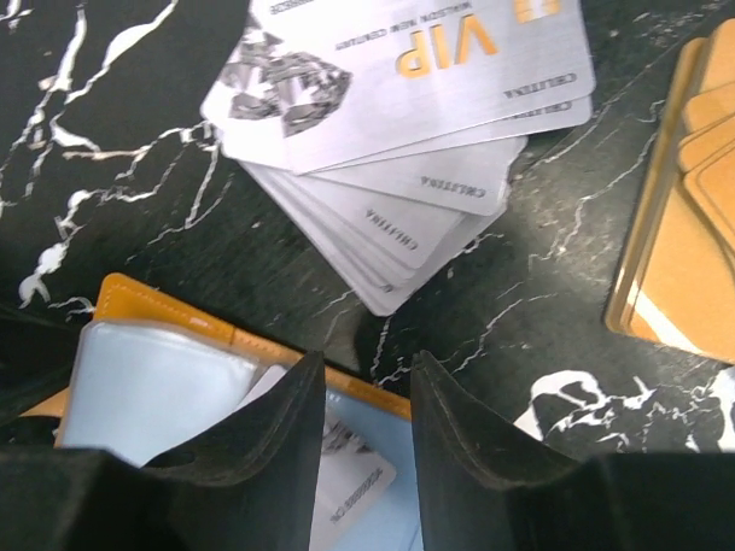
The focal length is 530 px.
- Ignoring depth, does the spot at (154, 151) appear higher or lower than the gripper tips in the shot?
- higher
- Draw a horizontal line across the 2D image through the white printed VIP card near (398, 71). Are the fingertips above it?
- no
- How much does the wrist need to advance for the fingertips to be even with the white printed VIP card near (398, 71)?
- 0.060 m
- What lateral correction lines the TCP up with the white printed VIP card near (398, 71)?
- 0.010 m right
